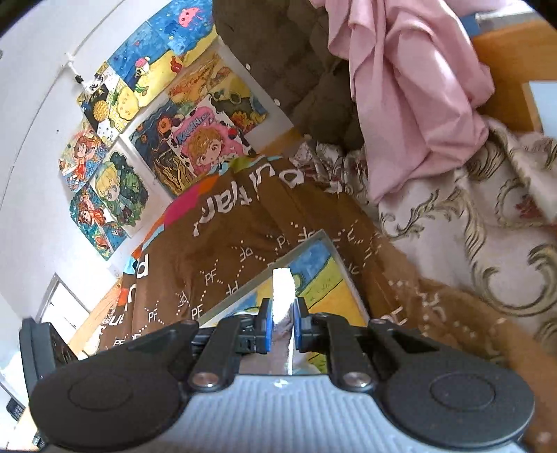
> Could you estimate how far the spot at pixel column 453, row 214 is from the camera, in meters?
0.195m
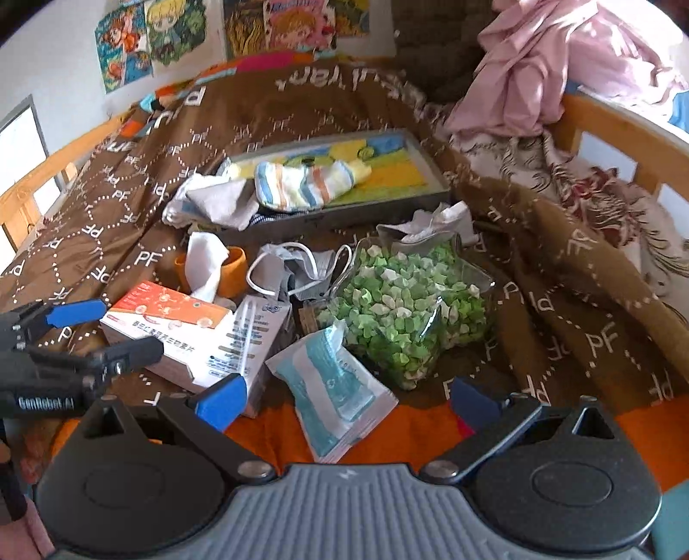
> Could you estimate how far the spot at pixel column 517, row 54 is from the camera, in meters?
0.363m
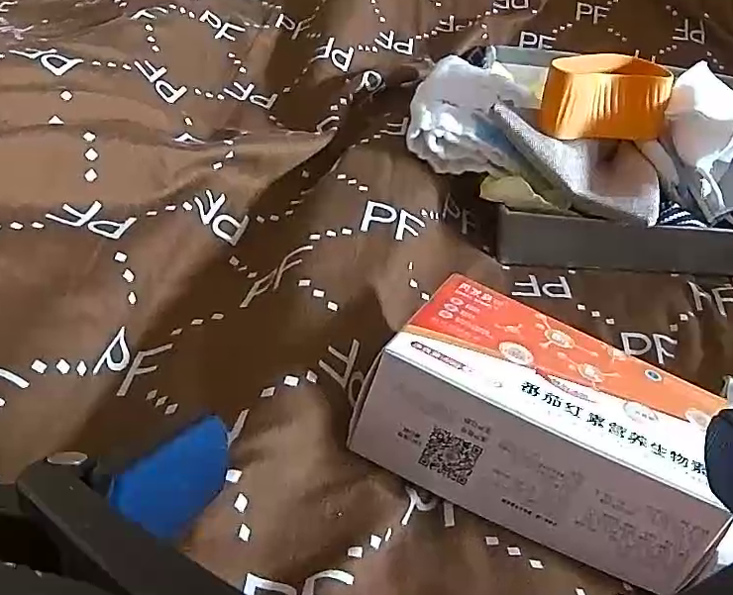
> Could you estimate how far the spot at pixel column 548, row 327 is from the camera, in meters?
0.279m
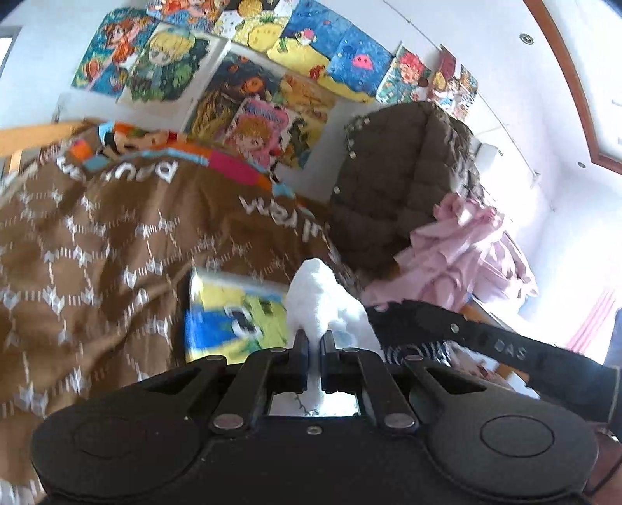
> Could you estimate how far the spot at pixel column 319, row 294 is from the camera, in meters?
0.155m
